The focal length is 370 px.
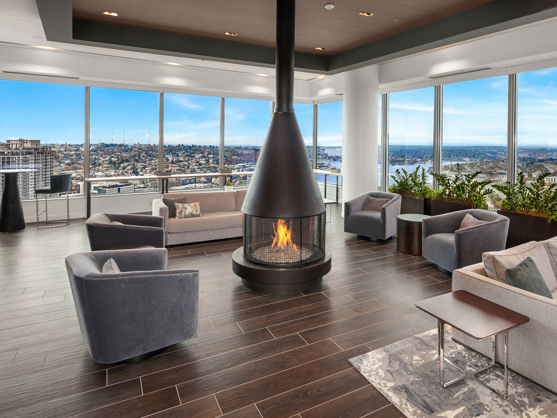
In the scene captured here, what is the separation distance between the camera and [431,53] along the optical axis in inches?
253

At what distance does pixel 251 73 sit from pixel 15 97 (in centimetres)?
473

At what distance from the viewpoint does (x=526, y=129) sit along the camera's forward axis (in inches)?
221

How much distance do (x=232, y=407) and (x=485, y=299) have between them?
1.75 metres

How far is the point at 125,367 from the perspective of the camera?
8.49ft

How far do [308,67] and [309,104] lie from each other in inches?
167

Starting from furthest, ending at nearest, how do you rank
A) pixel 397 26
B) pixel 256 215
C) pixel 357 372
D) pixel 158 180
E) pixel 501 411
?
pixel 158 180, pixel 397 26, pixel 256 215, pixel 357 372, pixel 501 411

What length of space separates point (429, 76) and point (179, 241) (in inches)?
205

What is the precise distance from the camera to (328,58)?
20.1 ft

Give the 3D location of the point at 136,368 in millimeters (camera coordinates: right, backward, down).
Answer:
(-969, -2581, 1085)

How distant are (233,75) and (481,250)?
672 centimetres

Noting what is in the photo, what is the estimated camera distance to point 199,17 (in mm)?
4375

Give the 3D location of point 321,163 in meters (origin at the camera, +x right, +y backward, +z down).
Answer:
(1.18, -10.19, -1.26)

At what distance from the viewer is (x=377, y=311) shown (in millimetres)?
3420

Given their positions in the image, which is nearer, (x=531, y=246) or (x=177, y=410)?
(x=177, y=410)

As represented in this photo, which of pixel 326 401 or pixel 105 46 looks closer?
pixel 326 401

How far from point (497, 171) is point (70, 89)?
8.27 m

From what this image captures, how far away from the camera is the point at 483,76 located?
6.05m

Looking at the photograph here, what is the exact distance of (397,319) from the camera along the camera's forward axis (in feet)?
10.6

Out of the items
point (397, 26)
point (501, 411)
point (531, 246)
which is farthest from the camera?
point (397, 26)

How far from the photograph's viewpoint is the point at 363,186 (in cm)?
740

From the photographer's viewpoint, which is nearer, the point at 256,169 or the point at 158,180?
the point at 256,169

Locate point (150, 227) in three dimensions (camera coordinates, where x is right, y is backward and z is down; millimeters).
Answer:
(-1425, -4219, 206)
